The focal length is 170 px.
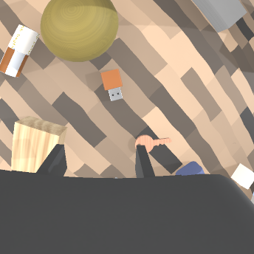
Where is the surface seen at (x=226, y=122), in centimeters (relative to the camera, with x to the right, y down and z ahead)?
(12.8, -0.5, 19.7)

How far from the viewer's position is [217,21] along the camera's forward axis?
0.152 meters

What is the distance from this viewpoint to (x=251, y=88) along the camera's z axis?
0.625 ft

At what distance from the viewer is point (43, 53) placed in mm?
156

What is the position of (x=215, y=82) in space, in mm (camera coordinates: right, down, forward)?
(106, -52, 183)

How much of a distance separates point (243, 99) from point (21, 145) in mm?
266

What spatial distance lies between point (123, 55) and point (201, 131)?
125mm

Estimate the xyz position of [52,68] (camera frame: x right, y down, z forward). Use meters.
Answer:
(-0.077, -0.060, 0.161)

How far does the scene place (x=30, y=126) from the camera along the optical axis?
142 millimetres

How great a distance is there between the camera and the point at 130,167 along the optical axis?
196mm

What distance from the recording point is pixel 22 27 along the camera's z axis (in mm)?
123

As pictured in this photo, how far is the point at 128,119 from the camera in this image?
0.183 m

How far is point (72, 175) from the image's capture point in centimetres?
19.1

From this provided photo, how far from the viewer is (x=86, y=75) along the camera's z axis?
0.547ft
